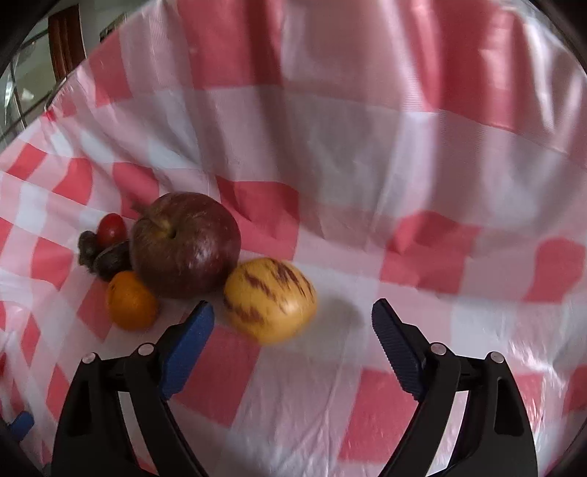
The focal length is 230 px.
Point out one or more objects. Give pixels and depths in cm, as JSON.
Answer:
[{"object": "dark red apple", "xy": [186, 244], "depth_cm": 9.9}, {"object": "cherry tomato", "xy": [111, 228], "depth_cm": 14.7}]

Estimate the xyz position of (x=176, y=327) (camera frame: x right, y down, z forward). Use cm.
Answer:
(-4.9, 3.4, 8.0)

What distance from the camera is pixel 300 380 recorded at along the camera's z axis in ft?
0.342

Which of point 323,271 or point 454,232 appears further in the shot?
point 323,271

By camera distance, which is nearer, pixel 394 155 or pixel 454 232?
pixel 394 155

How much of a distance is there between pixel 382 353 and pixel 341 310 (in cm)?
3.6

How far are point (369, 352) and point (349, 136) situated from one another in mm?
109

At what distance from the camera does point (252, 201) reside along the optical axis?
137 mm

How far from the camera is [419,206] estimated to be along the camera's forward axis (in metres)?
0.101

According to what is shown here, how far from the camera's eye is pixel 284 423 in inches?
3.50

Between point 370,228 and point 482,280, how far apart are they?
0.287ft

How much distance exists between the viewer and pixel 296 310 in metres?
0.097

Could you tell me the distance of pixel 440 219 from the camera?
0.337 ft

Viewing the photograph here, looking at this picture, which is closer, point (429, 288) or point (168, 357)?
point (168, 357)

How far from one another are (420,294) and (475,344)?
0.184 feet

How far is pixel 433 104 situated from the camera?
0.202 feet

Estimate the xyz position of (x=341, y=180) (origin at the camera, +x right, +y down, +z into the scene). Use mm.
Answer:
(21, -29, 98)

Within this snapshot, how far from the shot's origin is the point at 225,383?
0.338 ft
